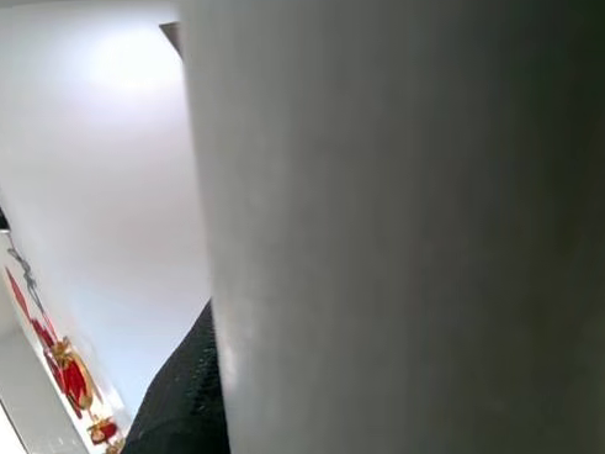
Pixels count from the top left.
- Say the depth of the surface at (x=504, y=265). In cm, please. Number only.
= 4.7
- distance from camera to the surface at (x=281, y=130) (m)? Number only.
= 0.051
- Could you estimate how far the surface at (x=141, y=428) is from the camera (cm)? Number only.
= 6.6
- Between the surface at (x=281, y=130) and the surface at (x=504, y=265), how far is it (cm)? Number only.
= 2.6
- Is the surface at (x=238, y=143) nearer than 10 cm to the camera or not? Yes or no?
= yes
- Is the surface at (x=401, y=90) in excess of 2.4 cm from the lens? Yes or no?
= yes
